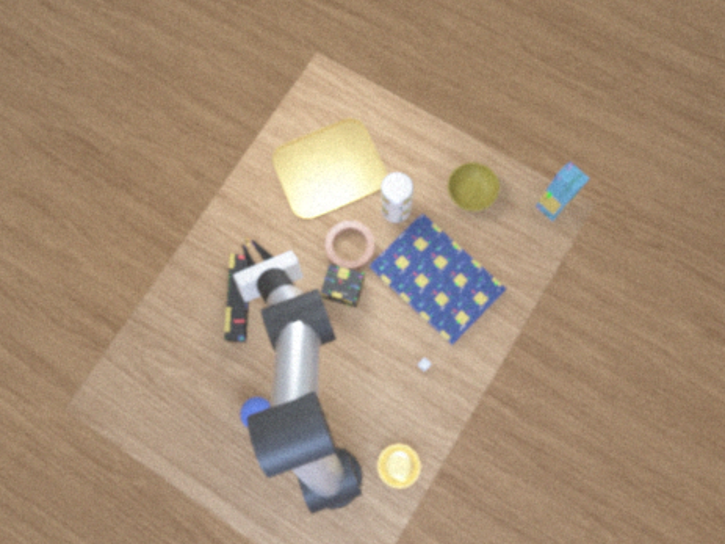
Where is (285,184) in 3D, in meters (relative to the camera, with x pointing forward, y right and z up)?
(1.400, -0.172, 0.195)

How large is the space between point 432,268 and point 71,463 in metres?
1.457

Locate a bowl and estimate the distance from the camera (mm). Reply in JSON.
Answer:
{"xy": [473, 187], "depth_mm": 1387}

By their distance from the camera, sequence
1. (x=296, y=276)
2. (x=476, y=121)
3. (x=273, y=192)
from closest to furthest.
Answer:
(x=296, y=276), (x=273, y=192), (x=476, y=121)

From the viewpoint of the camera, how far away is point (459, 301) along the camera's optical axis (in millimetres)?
1307

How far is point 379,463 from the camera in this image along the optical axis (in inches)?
47.90

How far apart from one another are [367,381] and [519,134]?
4.444 ft

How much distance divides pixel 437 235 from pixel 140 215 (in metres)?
1.316

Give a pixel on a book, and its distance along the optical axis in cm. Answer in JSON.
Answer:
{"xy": [437, 278], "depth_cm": 132.2}

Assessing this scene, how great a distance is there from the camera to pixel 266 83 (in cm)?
236.3

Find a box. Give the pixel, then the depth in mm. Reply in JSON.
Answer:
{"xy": [235, 304], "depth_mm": 1294}

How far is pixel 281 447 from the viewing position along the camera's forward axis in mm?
800

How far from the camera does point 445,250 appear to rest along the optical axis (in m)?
1.338

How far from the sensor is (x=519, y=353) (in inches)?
81.66

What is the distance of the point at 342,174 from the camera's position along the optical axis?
1403 mm

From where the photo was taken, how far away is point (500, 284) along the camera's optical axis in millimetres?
1315

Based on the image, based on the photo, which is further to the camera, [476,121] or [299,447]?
[476,121]

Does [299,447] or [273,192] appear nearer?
[299,447]

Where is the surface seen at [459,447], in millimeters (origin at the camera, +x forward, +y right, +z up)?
(1996, 315, -570)

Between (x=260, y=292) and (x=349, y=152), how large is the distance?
476 mm
